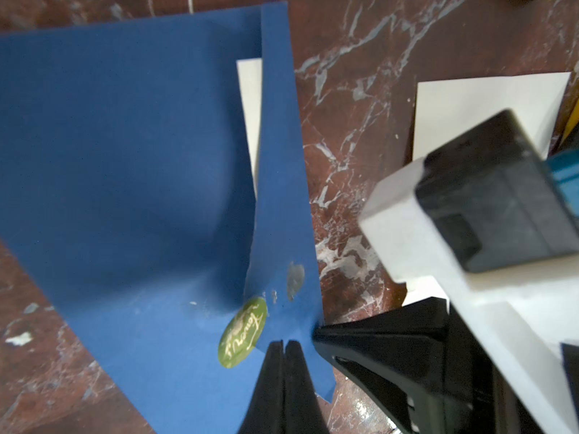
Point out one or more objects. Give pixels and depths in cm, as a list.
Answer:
- round green sticker (243, 332): 11.1 cm
- letter paper (250, 105): 9.8 cm

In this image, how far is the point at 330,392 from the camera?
0.198m

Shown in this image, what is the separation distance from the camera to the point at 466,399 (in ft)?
0.292

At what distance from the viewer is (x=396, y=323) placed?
0.416ft

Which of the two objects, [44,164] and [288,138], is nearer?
[44,164]

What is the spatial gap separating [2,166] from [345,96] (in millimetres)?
128

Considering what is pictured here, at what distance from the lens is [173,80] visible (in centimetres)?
8.4

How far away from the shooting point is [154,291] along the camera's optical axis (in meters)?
0.105

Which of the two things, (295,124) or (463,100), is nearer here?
(295,124)

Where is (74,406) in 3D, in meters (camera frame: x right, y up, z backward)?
(-0.095, -0.078, -0.105)

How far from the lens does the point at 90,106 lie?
7.6 centimetres

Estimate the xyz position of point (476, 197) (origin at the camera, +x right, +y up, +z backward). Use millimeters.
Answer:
(43, 4, -57)

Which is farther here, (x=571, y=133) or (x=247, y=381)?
(x=571, y=133)

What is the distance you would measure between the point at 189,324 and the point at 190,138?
0.082 m

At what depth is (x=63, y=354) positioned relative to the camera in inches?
3.79

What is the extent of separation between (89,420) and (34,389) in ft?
0.095

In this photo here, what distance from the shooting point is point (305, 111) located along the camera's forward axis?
110 millimetres

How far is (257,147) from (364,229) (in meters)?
0.055
